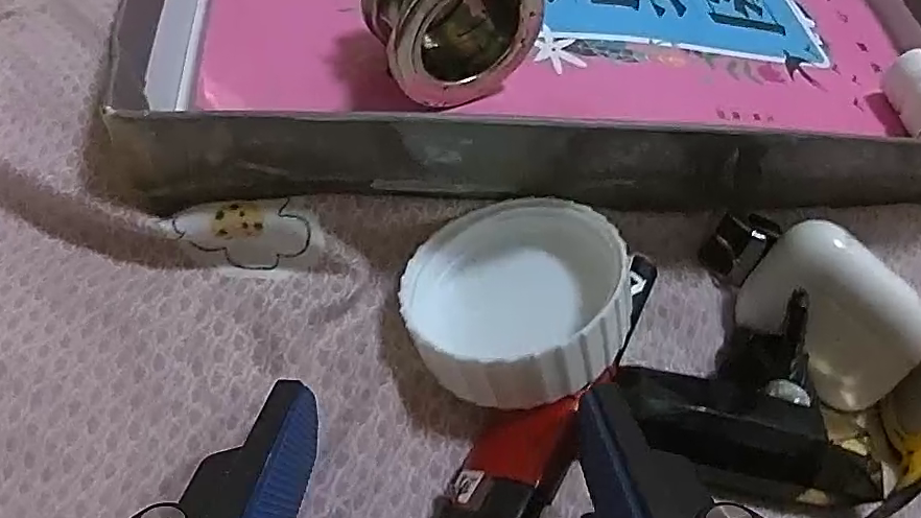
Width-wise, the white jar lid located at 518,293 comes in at 5 cm.
